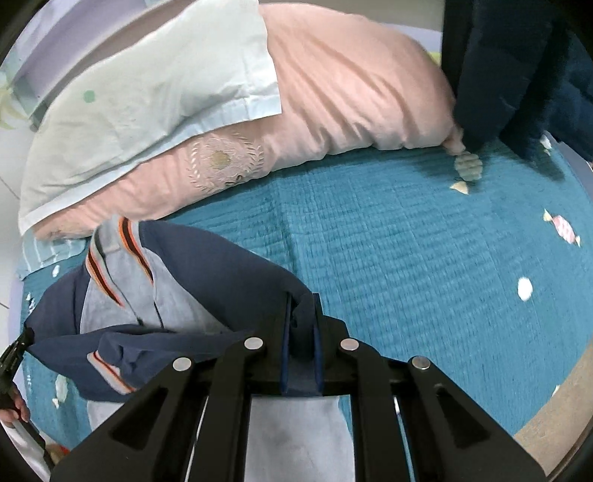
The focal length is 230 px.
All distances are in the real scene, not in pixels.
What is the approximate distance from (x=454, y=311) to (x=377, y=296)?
10.8cm

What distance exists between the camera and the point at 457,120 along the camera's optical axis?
250mm

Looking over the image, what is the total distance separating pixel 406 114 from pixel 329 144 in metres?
0.131

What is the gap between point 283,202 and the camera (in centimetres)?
33.1

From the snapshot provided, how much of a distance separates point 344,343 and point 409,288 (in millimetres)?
215

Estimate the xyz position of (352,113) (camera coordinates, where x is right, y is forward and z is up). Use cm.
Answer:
(7.8, 28.2, 17.8)

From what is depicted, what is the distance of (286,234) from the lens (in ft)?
1.011

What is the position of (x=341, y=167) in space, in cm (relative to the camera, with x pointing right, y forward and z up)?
(7.2, 34.9, 11.6)

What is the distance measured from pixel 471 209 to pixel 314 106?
28.5 centimetres

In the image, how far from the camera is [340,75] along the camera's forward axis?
0.240 meters

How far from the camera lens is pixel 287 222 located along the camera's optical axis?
1.036 ft

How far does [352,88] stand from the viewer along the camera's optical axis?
0.820 feet

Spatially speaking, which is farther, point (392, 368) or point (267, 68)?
point (267, 68)

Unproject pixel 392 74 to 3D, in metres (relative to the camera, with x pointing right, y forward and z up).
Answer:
(0.131, 0.236, 0.229)

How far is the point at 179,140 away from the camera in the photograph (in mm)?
295

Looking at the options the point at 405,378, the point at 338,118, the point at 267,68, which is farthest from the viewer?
the point at 338,118

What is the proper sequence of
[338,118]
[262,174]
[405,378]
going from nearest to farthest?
[405,378], [338,118], [262,174]

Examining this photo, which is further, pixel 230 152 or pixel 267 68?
pixel 230 152

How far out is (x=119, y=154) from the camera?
0.952 ft

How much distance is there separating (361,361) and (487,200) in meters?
0.393

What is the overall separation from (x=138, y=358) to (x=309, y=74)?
15.12 inches

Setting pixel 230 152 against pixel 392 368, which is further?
pixel 230 152

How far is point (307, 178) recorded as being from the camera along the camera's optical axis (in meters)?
0.346
